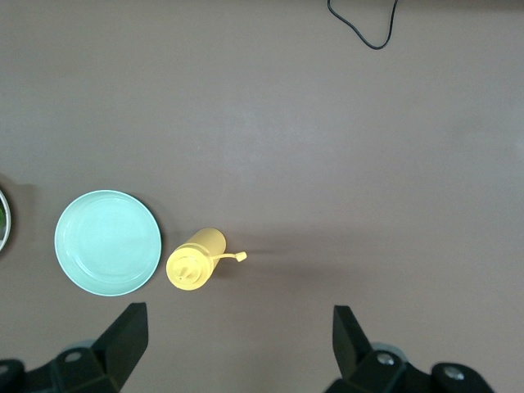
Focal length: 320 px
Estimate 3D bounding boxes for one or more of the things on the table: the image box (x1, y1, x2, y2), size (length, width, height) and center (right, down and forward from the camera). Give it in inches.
1. yellow squeeze bottle: [166, 228, 247, 291], [3.6, 2.6, 6.8], [-3.3, 3.9, 20.3] in
2. light turquoise plate: [55, 190, 161, 296], [7.6, 7.5, 0.8], [-11.2, 3.4, 23.4] in

